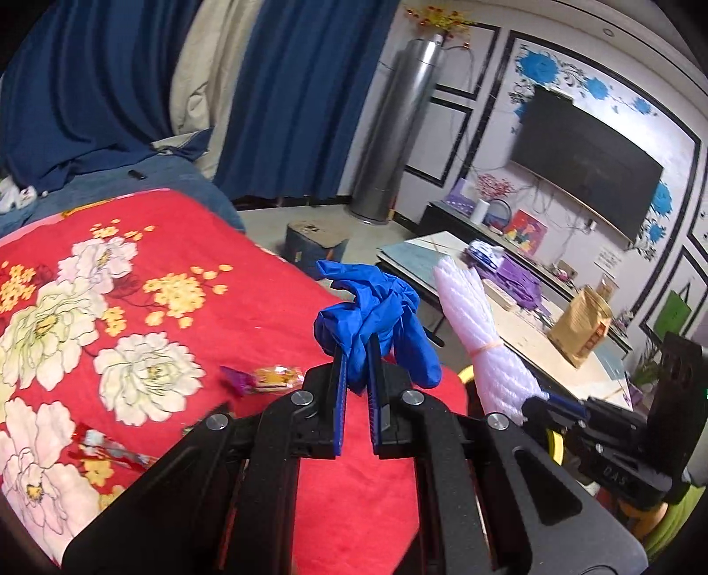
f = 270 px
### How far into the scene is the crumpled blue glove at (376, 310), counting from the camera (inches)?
4.8

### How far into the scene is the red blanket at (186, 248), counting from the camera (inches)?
14.2

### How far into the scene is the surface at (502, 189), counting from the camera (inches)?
72.7

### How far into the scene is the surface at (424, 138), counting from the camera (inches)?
87.0

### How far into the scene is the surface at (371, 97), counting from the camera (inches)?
78.7

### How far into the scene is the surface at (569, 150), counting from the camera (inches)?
54.7

